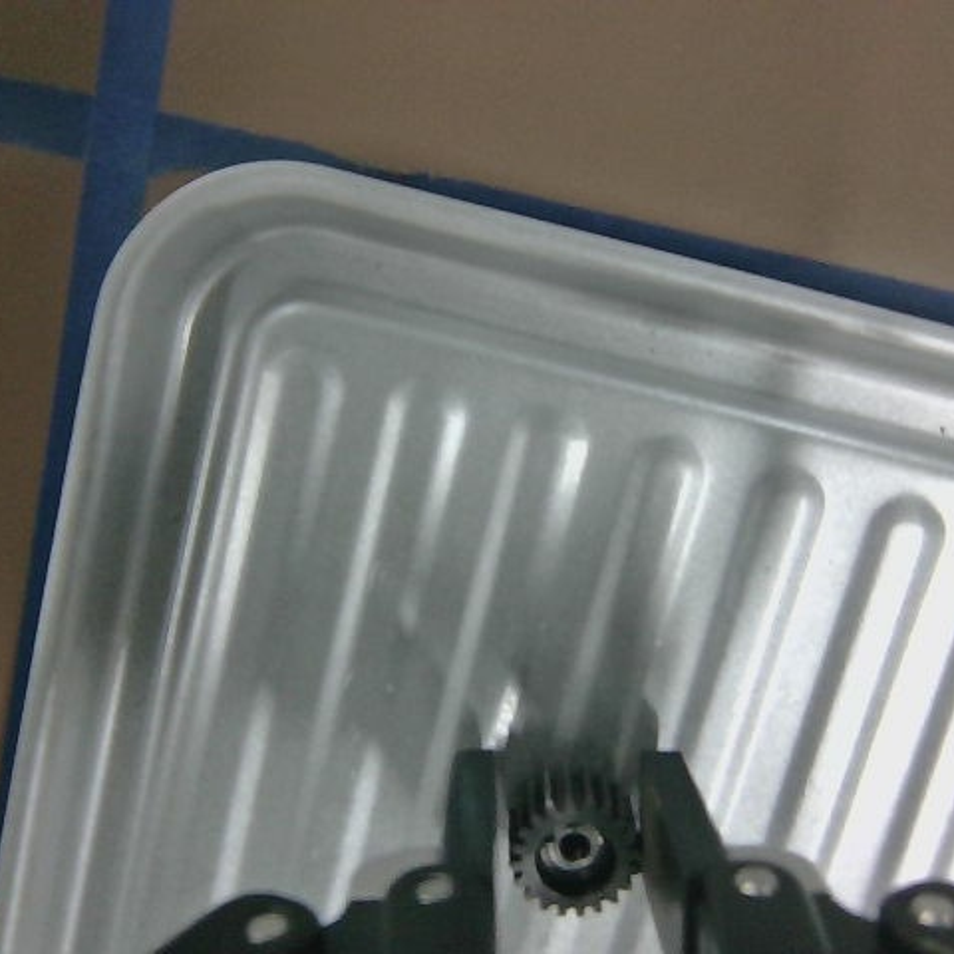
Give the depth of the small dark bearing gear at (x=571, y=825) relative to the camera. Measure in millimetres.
About 147 mm.
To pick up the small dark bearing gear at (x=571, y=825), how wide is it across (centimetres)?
My estimate is 1.7 cm.
